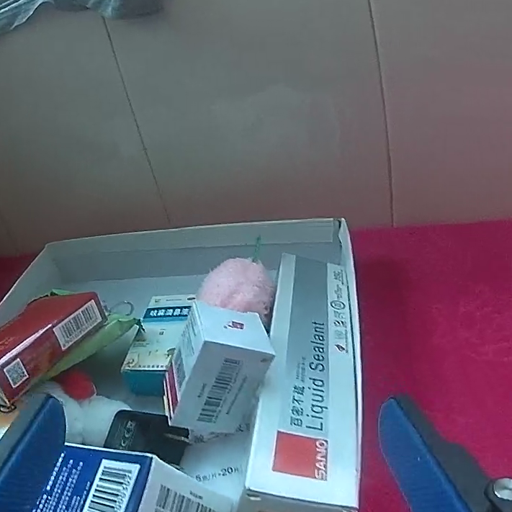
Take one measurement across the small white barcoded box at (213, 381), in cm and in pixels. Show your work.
Real span ≈ 6.1 cm
Opposite edges: (193, 436), (239, 312)
Apparent span = sqrt((239 - 193)^2 + (436 - 312)^2) = 132 px
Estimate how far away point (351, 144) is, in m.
0.324
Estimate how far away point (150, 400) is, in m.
0.253
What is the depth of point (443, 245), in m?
0.320
